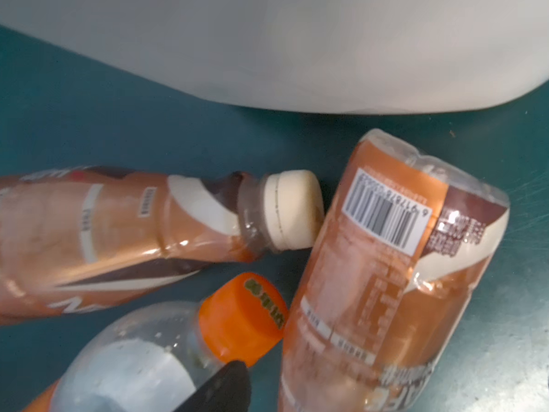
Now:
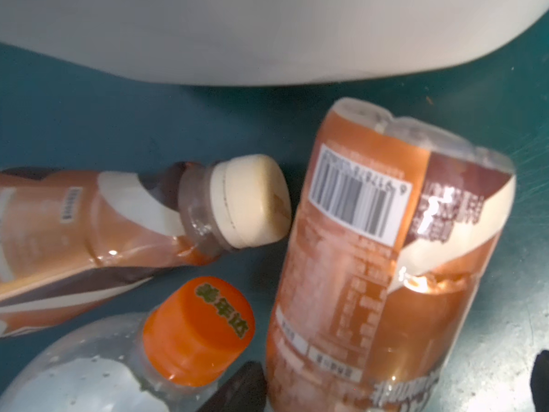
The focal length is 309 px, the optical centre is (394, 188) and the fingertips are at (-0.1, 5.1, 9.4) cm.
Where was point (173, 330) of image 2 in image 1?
[225, 316]
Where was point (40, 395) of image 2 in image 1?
[109, 363]
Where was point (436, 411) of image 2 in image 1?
out of view
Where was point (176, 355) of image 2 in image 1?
[226, 337]
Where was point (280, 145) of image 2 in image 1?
[317, 162]
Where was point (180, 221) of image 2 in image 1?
[237, 223]
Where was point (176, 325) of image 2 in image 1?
[229, 312]
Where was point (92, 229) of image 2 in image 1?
[164, 224]
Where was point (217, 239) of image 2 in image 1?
[265, 241]
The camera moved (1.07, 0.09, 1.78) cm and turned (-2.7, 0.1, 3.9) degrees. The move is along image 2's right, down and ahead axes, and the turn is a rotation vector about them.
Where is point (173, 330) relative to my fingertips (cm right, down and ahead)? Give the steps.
Match in image 1: (225, 316)
Lens distortion: small
Corrected for the turn = (225, 316) rotated by (2.7, -0.1, -3.9) degrees = (236, 310)
Disparity in x = 236 - 173 = 63 px
Pixels from centre = 236 - 394 = -158 px
Depth = (focal length * move right - pixels from centre * move ahead) / disparity = (309 * 1.07 - (-158) * 1.78) / 63 = (330.63 - (-281.24)) / 63 = 611.87 / 63 = 9.7 cm
Right of the camera ≈ -7.0 cm
Down from the camera ≈ 4.1 cm
From the fingertips = (right, down, depth) - fingertips = (-7.0, 4.1, 9.7) - (-0.1, 5.1, 9.4) = (-6.9, -1.0, 0.3) cm
Would the fingertips close on that exact spot? no
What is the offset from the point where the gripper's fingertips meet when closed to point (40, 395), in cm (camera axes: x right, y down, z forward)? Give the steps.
Match in image 1: (109, 363)
Lens distortion: small
Corrected for the turn = (109, 363) rotated by (2.7, -0.1, -3.9) degrees = (127, 363)
Disparity in x = 127 - 40 = 87 px
Pixels from centre = 127 - 394 = -267 px
Depth = (focal length * move right - pixels from centre * move ahead) / disparity = (309 * 1.07 - (-267) * 1.78) / 87 = (330.63 - (-475.26)) / 87 = 805.89 / 87 = 9.3 cm
Right of the camera ≈ -10.7 cm
Down from the camera ≈ 5.8 cm
From the fingertips = (right, down, depth) - fingertips = (-10.7, 5.8, 9.3) - (-0.1, 5.1, 9.4) = (-10.6, 0.7, -0.1) cm
Would the fingertips close on that exact spot? no
